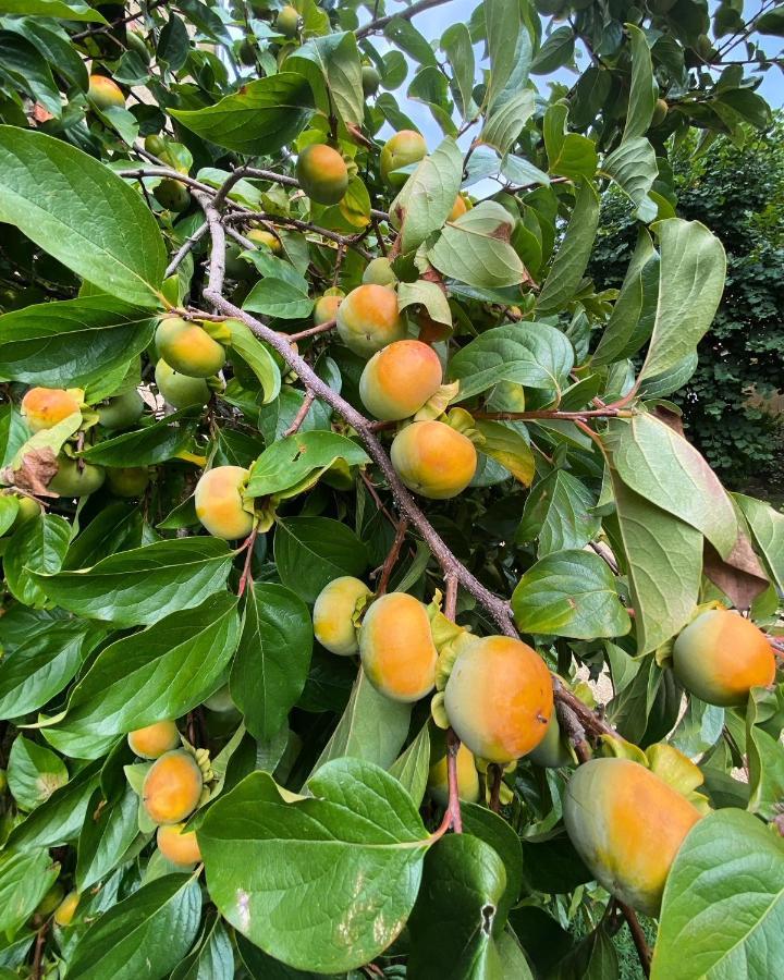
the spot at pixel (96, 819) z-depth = 51.5 centimetres
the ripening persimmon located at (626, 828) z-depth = 30.1 centimetres
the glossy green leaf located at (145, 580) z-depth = 41.1 centimetres
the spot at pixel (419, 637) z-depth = 35.8 centimetres
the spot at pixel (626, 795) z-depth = 30.3 centimetres
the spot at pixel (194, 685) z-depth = 39.2 centimetres
